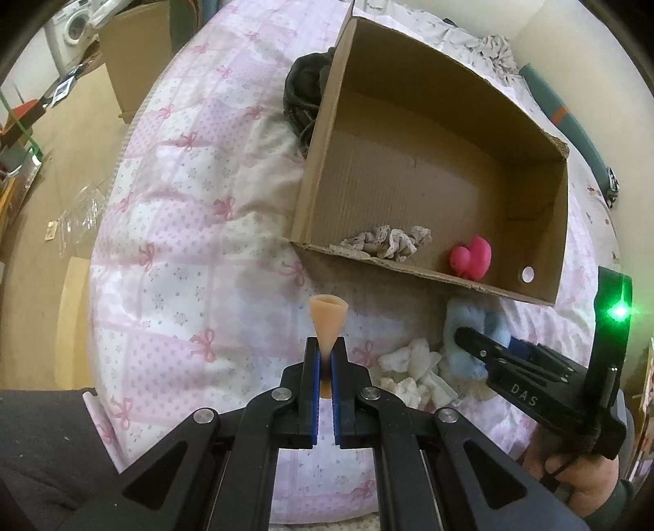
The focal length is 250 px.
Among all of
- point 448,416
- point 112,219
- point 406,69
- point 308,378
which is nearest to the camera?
point 448,416

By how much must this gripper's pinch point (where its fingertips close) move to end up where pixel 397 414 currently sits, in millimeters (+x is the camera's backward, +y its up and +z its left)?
(64, -7, -23)

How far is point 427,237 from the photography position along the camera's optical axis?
0.220 m

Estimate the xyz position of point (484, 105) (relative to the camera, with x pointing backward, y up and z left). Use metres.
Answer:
(-0.166, 0.169, -0.157)

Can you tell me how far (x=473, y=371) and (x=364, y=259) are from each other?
0.457 feet

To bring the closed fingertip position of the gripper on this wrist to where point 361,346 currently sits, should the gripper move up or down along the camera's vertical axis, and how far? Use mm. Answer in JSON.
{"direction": "down", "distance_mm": 22}

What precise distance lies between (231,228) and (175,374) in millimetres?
125

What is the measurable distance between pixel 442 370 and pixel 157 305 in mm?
254

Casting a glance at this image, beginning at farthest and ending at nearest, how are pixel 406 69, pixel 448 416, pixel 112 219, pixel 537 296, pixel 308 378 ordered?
pixel 537 296 > pixel 112 219 > pixel 406 69 > pixel 308 378 > pixel 448 416

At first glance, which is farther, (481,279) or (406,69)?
(481,279)

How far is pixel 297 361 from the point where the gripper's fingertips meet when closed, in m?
0.064

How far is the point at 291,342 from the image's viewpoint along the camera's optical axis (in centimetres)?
18.5

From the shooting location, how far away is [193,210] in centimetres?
19.3

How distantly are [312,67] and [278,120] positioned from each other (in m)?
0.078

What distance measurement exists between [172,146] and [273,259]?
166mm

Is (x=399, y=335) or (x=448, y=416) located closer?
(x=448, y=416)

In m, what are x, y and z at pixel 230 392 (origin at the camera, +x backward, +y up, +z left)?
(-0.160, -0.083, 0.068)

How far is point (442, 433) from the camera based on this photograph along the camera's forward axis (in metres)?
0.056

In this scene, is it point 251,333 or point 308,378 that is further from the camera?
point 251,333

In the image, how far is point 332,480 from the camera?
153mm

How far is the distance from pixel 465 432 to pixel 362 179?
225 mm

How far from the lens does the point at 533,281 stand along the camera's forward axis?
0.744 ft

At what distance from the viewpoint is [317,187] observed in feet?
0.416

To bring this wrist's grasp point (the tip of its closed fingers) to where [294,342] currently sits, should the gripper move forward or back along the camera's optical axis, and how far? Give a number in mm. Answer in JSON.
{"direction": "forward", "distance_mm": 55}

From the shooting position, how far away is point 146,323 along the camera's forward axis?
157 mm

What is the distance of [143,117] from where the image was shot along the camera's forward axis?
21.0 centimetres

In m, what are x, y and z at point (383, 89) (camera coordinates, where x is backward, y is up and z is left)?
(-0.198, 0.191, -0.060)
